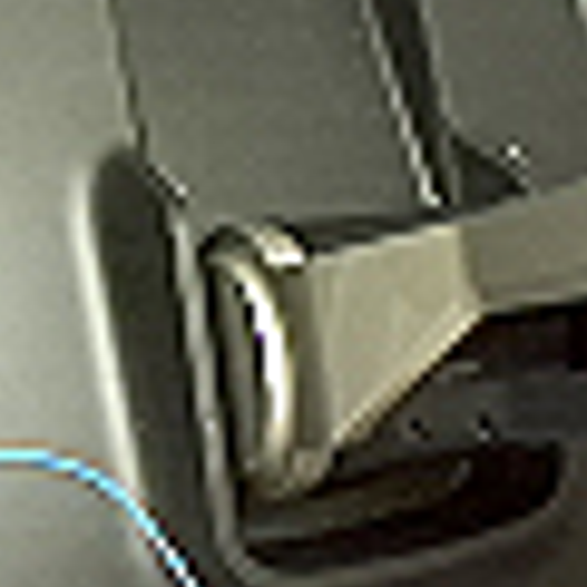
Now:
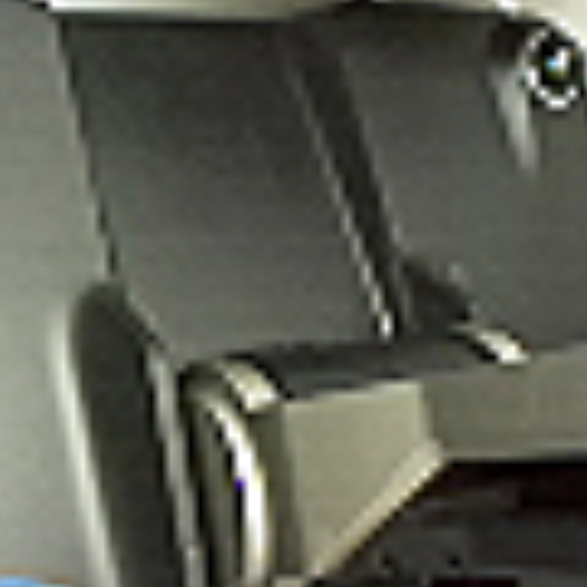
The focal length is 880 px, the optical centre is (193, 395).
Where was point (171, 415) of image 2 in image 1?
[189, 273]
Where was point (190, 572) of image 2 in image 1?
[210, 446]
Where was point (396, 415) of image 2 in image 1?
[431, 262]
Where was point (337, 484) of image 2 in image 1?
[364, 341]
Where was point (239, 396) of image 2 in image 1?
[264, 256]
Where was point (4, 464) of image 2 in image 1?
[18, 330]
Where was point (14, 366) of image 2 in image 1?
[30, 228]
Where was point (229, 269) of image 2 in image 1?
[264, 139]
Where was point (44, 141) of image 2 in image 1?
out of view
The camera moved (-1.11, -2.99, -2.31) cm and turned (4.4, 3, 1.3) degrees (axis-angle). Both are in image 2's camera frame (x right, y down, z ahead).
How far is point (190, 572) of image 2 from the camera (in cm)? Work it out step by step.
In image 1: (210, 446)
Lens distortion: small
With the camera's turn undone = (210, 446) rotated by (-4.4, -3, -1.3) degrees = (166, 514)
Parallax in y = 514 - 572 = -58 px
Pixels from centre = 514 - 395 = 119 px
Depth = (focal length * move down - pixels from centre * move ahead) / parallax = (880 * (-2.99) - 119 * (-2.31)) / (-58) = (-2631.2 - (-274.89)) / (-58) = -2356.31 / (-58) = 40.6 cm
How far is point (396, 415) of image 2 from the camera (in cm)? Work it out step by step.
In image 1: (431, 262)
Lens distortion: small
With the camera's turn undone = (431, 262) rotated by (-4.4, -3, -1.3) degrees = (378, 327)
Parallax in y = 327 - 415 = -88 px
Pixels from centre = 327 - 395 = -68 px
Depth = (focal length * move down - pixels from centre * move ahead) / parallax = (880 * (-2.99) - (-68) * (-2.31)) / (-88) = (-2631.2 - 157.08) / (-88) = -2788.28 / (-88) = 31.7 cm
